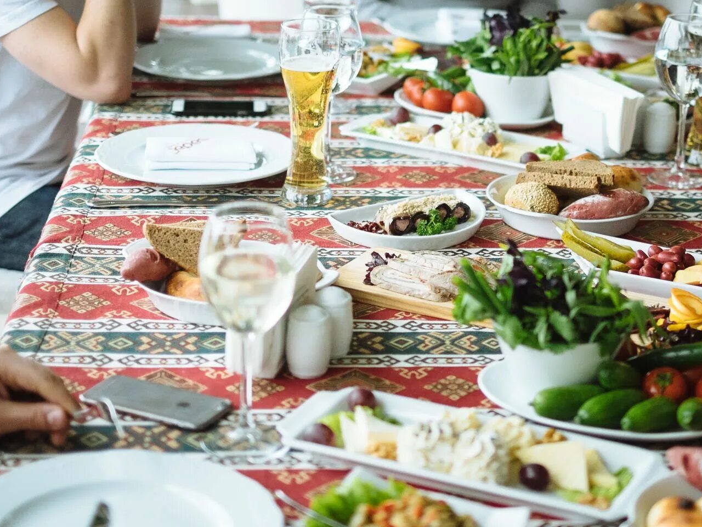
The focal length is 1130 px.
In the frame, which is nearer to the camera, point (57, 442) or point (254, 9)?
point (57, 442)

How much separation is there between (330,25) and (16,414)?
2.65ft

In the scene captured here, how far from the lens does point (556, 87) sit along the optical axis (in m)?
1.98

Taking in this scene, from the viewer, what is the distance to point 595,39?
8.05 ft

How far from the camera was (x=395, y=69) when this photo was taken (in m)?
2.27

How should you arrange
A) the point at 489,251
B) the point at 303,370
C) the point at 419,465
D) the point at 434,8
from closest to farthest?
the point at 419,465 → the point at 303,370 → the point at 489,251 → the point at 434,8

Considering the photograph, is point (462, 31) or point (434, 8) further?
point (434, 8)

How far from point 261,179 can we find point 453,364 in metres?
0.66

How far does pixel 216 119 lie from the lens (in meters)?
2.05

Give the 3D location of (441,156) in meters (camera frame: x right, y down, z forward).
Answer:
(0.15, -0.18, 1.90)

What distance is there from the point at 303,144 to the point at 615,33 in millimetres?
1061

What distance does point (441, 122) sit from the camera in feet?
6.54

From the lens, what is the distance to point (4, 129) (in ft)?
7.16

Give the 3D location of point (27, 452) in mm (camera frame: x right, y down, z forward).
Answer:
(-289, 168, 1024)

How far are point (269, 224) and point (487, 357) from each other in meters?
0.33

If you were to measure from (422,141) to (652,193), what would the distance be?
1.37 feet

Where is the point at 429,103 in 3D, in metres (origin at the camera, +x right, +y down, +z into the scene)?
(0.14, -0.29, 2.05)

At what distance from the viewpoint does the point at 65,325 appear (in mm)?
1277

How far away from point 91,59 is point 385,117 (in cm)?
53

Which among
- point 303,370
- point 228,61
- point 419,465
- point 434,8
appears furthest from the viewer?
point 434,8

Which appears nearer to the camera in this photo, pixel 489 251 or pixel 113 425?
pixel 113 425

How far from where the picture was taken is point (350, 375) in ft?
3.91

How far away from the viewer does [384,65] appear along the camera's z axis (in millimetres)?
2322
